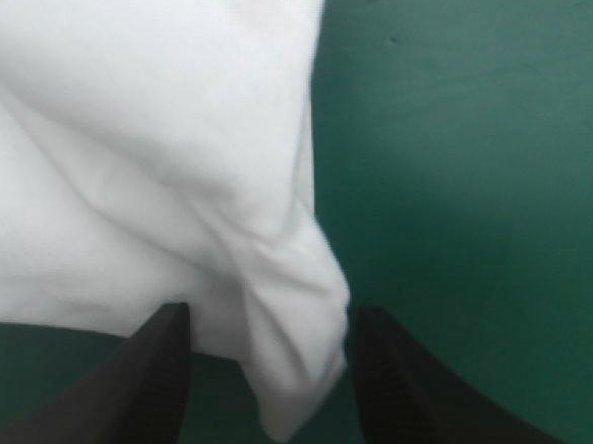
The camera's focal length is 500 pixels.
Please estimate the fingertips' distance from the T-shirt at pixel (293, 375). roughly 0.4 inches
